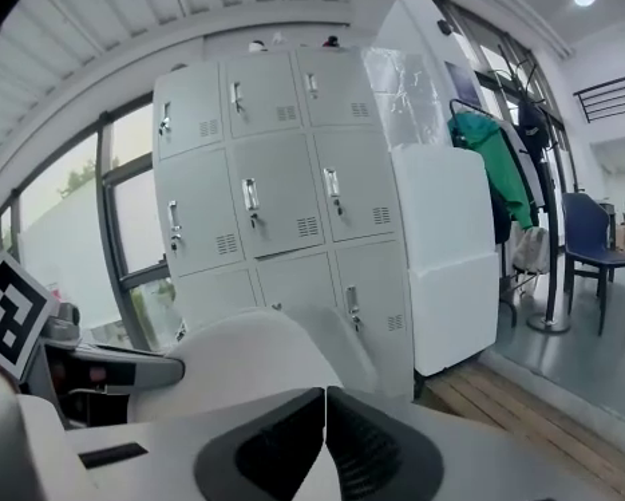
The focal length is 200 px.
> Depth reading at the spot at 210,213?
around 698 mm
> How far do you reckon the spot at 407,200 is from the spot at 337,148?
around 332 mm
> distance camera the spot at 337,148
around 754 mm
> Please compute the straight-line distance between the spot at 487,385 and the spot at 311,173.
around 1240 mm
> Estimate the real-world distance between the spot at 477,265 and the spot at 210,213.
around 1116 mm
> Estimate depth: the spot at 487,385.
around 634 mm
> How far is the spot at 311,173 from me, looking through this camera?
around 741 mm
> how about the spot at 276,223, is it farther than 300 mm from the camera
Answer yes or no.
yes
